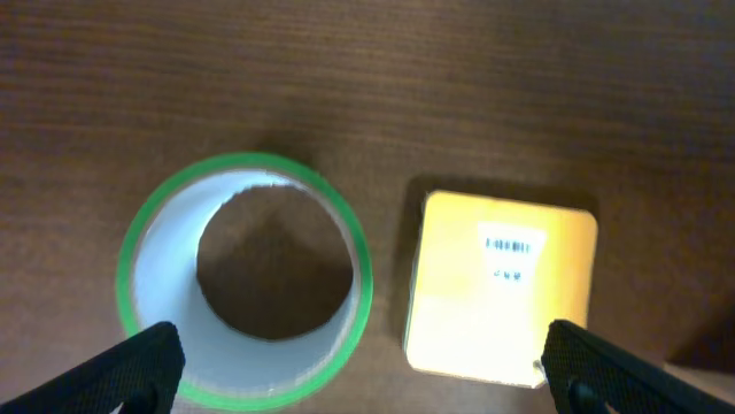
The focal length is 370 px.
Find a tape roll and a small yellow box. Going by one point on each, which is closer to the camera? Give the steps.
Tape roll: pixel (248, 374), depth: about 14.2 cm
Small yellow box: pixel (503, 270), depth: about 16.7 cm
Compare the depths: 14.2 < 16.7
Closer: tape roll
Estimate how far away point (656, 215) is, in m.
0.184
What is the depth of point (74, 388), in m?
0.062
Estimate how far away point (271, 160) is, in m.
0.133
